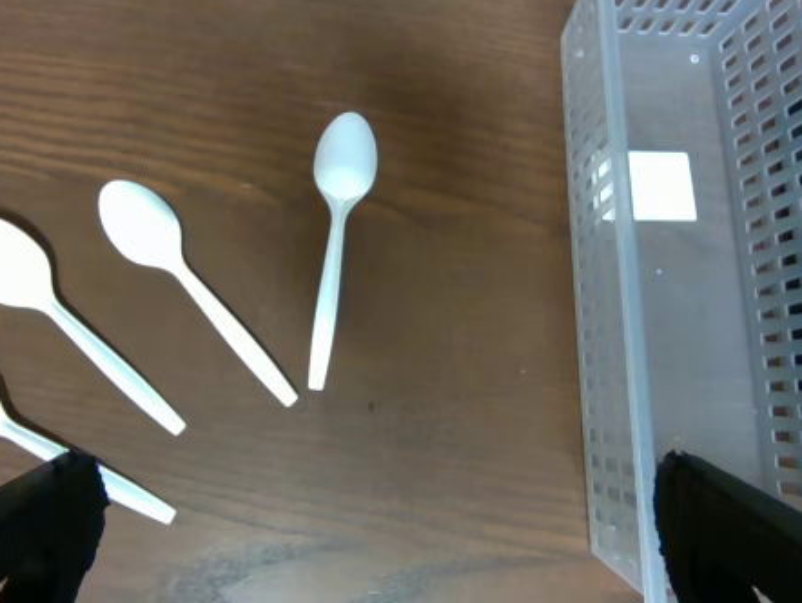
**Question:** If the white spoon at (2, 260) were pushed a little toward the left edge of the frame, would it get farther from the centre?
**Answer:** yes

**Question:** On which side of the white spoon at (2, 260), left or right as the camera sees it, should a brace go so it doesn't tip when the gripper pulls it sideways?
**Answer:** right

